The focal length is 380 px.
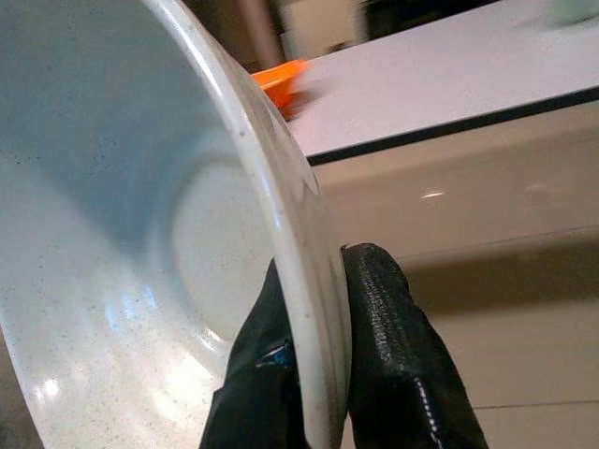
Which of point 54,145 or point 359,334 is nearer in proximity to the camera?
point 359,334

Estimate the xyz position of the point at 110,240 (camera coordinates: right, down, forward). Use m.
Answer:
(-0.078, 0.008, 0.155)

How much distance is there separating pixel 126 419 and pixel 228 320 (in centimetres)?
5.9

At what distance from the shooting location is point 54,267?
0.156m

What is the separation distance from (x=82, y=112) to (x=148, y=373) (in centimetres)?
10.3

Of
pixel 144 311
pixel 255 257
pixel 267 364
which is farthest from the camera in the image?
pixel 144 311

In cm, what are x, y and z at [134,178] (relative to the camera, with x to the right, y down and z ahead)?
(-6.2, -1.6, 14.0)

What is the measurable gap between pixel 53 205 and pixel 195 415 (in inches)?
3.94

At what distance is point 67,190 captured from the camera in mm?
148

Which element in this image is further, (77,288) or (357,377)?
(77,288)

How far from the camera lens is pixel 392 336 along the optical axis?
6.2cm

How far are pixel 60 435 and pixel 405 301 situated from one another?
0.149 metres

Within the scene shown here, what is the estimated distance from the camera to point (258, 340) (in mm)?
64

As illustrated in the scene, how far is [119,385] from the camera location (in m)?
0.153

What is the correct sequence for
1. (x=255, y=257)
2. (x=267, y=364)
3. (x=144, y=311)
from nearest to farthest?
1. (x=267, y=364)
2. (x=255, y=257)
3. (x=144, y=311)

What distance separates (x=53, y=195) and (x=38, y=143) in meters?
0.022

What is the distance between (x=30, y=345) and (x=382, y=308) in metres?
0.155

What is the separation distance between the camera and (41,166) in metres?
0.143

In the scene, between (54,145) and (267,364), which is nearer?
(267,364)

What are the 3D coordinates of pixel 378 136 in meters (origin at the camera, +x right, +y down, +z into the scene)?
(0.098, -0.107, 0.473)

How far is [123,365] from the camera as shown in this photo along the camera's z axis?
0.510ft

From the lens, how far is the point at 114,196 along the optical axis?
0.147m

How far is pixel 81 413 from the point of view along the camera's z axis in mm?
148
